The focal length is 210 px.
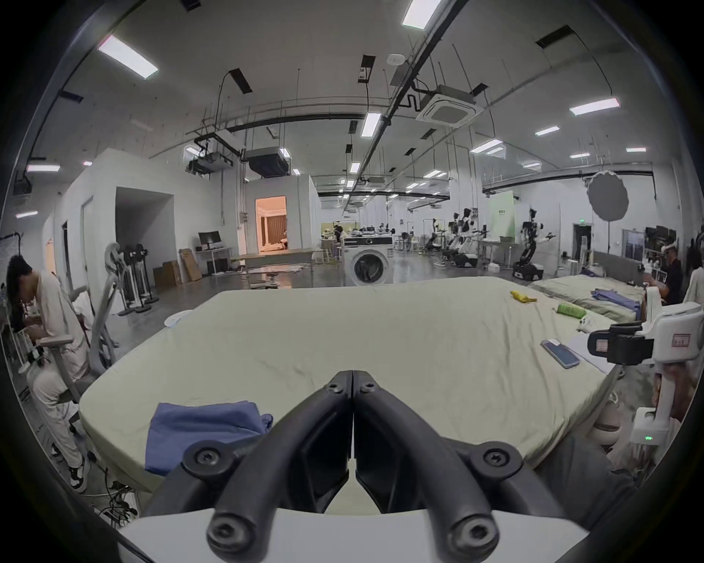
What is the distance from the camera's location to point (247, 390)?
0.389 metres

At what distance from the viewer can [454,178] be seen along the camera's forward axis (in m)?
6.637

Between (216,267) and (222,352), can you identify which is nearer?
(222,352)

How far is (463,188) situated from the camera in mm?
6476

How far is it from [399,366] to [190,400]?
50.9 centimetres

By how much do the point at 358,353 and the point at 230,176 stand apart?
7.447 meters

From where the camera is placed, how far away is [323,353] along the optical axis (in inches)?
22.04

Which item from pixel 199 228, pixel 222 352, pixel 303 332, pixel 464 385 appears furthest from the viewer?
pixel 199 228

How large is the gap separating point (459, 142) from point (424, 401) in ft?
28.985

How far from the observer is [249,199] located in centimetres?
648.4

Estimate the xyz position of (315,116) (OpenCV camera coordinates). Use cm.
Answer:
(-85.4, -386.3, 378.1)

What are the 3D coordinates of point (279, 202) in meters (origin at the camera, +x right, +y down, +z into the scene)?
(-2.725, -2.966, 7.055)

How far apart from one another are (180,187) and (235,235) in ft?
8.011

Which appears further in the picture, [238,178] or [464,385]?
[238,178]

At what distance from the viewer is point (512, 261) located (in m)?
4.560

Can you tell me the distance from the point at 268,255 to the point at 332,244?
490.9 cm

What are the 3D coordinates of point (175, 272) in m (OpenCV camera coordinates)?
(-4.442, -0.246, 3.972)

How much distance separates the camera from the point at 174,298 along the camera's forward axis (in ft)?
10.066

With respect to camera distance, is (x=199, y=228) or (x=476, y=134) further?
(x=476, y=134)

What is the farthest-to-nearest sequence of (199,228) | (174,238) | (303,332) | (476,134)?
(476,134) → (199,228) → (174,238) → (303,332)

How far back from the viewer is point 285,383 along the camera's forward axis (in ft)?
1.405

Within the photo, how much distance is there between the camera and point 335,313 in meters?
0.854

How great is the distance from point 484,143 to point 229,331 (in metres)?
6.667
